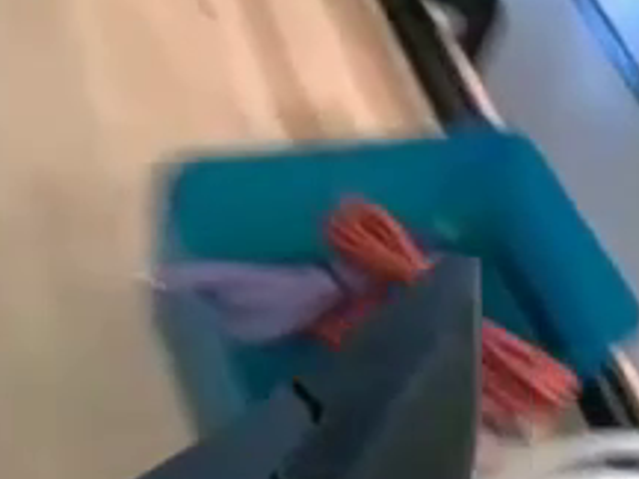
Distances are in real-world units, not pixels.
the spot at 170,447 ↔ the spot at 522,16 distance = 210.6 cm
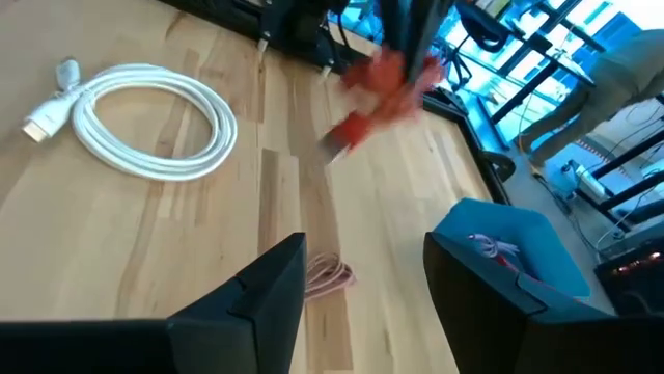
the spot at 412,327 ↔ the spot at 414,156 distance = 27.9 cm
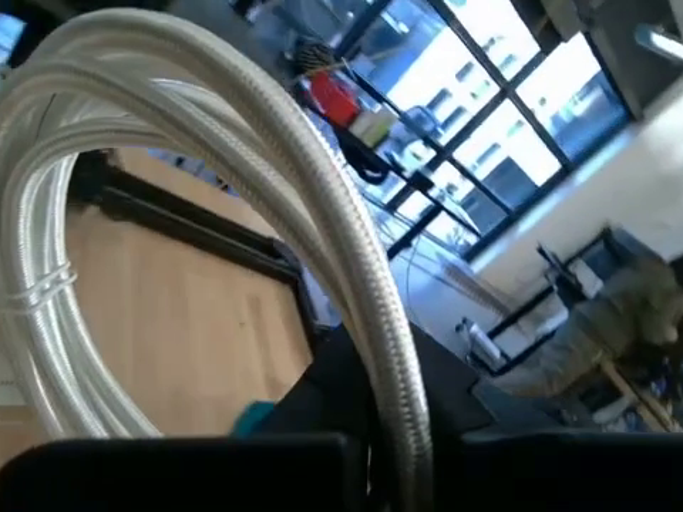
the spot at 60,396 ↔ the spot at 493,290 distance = 560.1 cm
